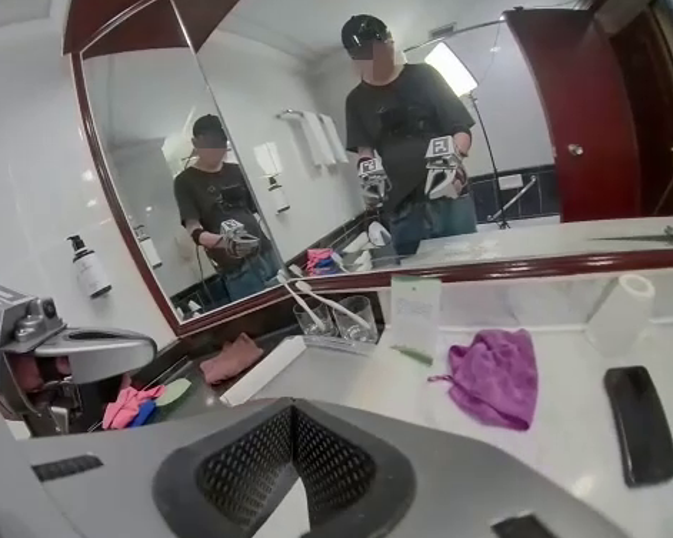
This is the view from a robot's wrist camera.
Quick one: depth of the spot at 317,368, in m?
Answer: 0.356
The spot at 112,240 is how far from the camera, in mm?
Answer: 382
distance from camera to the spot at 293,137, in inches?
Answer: 45.3
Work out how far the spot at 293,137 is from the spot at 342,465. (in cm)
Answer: 140.1
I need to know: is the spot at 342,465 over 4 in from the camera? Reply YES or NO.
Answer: NO.
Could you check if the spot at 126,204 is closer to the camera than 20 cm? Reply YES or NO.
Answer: NO.
